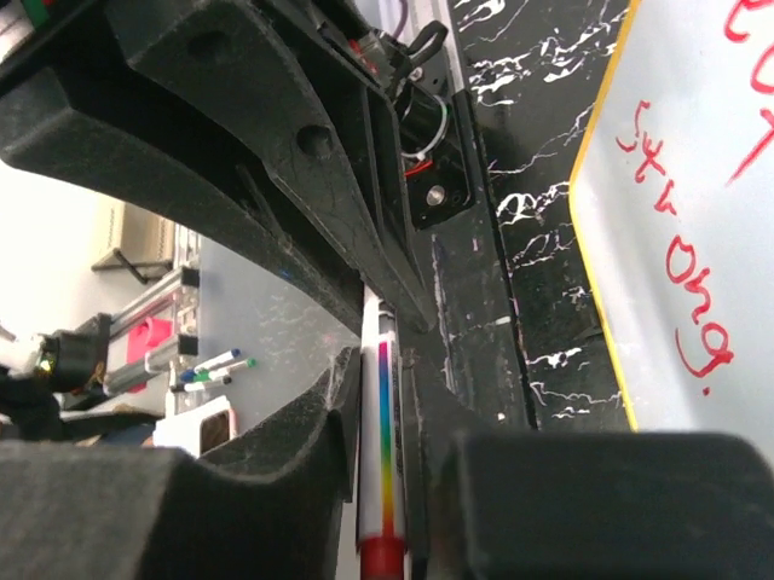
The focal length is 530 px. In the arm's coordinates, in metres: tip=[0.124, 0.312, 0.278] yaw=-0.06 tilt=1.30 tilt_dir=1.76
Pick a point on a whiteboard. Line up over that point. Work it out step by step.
Whiteboard: pixel (745, 196)
Spot straight below the gripper: (638, 414)
Offset right in the picture ≈ 0.087 m
Offset up in the picture ≈ 0.059 m
Picture right, in the arm's axes = (cos(yaw), sin(yaw)) = (cos(-0.06), sin(-0.06)) = (0.998, -0.060)
Picture up, in the arm's axes = (-sin(yaw), cos(yaw)) = (0.060, 0.998)
Move = offset right × picture right + offset up × picture up = 0.087 × (0.998, -0.060) + 0.059 × (0.060, 0.998) = (0.090, 0.054) m
Goal = tip + move = (0.124, 0.312) + (0.090, 0.054) = (0.214, 0.366) m
Distance to move = √(0.090² + 0.054²) = 0.105 m
Lined up before the move (within 0.02 m)? 0.105 ≥ 0.02, so no
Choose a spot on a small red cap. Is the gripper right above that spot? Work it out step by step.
Small red cap: pixel (381, 550)
Spot straight below the gripper: (638, 414)
Offset right in the picture ≈ 0.030 m (measured in the arm's xy plane; from this camera angle, the point appears left of the landing spot)
Offset up in the picture ≈ -0.045 m
Picture right, in the arm's axes = (cos(yaw), sin(yaw)) = (cos(-0.06), sin(-0.06)) = (0.998, -0.060)
Picture up, in the arm's axes = (-sin(yaw), cos(yaw)) = (0.060, 0.998)
Move = offset right × picture right + offset up × picture up = 0.030 × (0.998, -0.060) + (-0.045) × (0.060, 0.998) = (0.027, -0.047) m
Goal = tip + move = (0.124, 0.312) + (0.027, -0.047) = (0.151, 0.265) m
Distance to move = √(0.027² + (-0.047)²) = 0.054 m
Lined up (within 0.02 m)? 0.054 ≥ 0.02, so no
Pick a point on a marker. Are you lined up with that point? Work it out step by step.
Marker: pixel (381, 502)
Spot straight below the gripper: (638, 414)
Offset right in the picture ≈ 0.024 m (measured in the arm's xy plane; from this camera angle, the point appears left of the landing spot)
Offset up in the picture ≈ -0.037 m
Picture right, in the arm's axes = (cos(yaw), sin(yaw)) = (cos(-0.06), sin(-0.06)) = (0.998, -0.060)
Picture up, in the arm's axes = (-sin(yaw), cos(yaw)) = (0.060, 0.998)
Move = offset right × picture right + offset up × picture up = 0.024 × (0.998, -0.060) + (-0.037) × (0.060, 0.998) = (0.022, -0.038) m
Goal = tip + move = (0.124, 0.312) + (0.022, -0.038) = (0.146, 0.274) m
Distance to move = √(0.022² + (-0.038)²) = 0.044 m
Lined up (within 0.02 m)? 0.044 ≥ 0.02, so no
